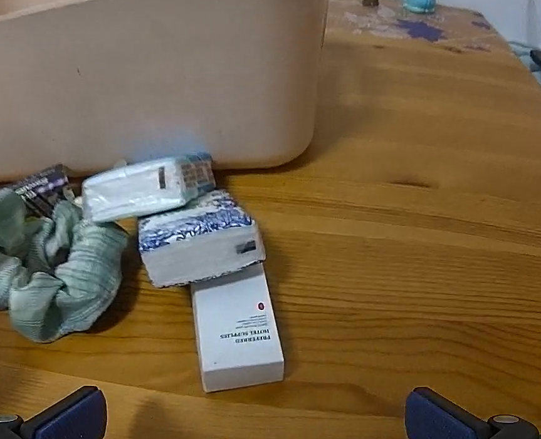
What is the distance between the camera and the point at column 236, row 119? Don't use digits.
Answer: Twenty-four centimetres
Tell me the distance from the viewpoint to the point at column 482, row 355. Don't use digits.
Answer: Eighteen centimetres
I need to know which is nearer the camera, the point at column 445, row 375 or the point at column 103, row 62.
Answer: The point at column 445, row 375
